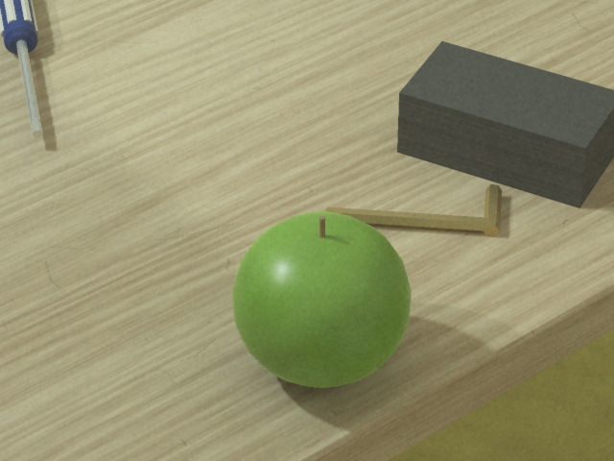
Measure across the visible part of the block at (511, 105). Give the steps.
Real size ~ 6.3 cm
Endpoints: (489, 179), (524, 65)
Apparent size = sqrt((524 - 489)**2 + (179 - 65)**2) = 119 px
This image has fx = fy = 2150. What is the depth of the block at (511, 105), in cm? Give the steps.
Depth = focal length * real size / apparent size = 2150 * 6.3 / 119 = 113.8 cm
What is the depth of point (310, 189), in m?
1.070
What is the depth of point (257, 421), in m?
0.943
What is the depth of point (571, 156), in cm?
104.2
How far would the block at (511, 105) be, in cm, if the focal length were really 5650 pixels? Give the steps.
Depth = focal length * real size / apparent size = 5650 * 6.3 / 119 = 299.1 cm
